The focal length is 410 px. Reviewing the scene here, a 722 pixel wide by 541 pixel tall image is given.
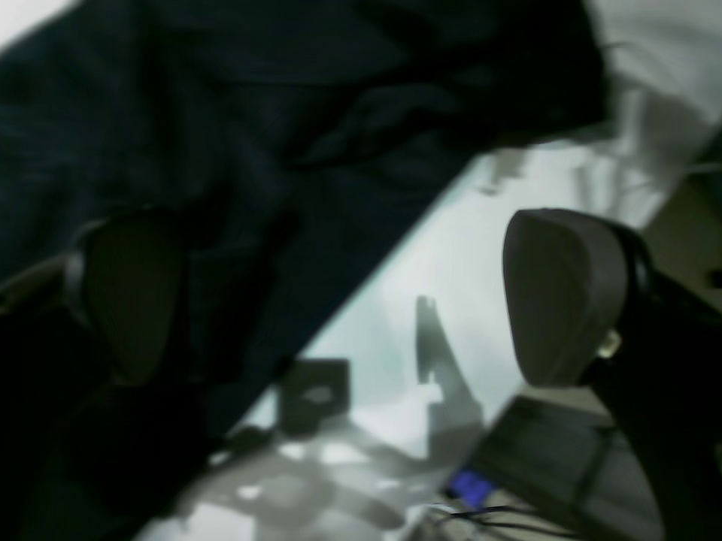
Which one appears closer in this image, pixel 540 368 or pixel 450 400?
pixel 540 368

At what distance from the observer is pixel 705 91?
0.314 m

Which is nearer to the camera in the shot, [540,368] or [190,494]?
[540,368]

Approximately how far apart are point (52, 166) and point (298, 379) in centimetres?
18.3

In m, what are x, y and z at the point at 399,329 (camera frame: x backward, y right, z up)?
(-0.254, 0.024, -0.037)

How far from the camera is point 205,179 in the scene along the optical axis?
0.780 ft

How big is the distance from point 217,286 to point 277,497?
0.127 m

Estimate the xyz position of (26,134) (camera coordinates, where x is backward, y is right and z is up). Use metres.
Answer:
(-0.224, -0.187, 0.076)

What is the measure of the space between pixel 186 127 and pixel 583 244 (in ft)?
0.778

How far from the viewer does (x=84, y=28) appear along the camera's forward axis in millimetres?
238

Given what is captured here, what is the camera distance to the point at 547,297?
0.075 m

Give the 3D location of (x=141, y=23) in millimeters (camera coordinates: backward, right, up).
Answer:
(-244, -133, 149)

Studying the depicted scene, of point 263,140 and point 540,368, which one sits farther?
point 263,140

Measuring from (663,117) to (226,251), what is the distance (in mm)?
328

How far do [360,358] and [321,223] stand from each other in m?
0.085

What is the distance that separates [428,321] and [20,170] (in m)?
0.249

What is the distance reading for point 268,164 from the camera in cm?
24.5

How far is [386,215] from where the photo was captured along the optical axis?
25.8 cm

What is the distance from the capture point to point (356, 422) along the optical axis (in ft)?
0.802

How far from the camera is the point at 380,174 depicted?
25.9cm

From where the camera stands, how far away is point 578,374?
0.071 m
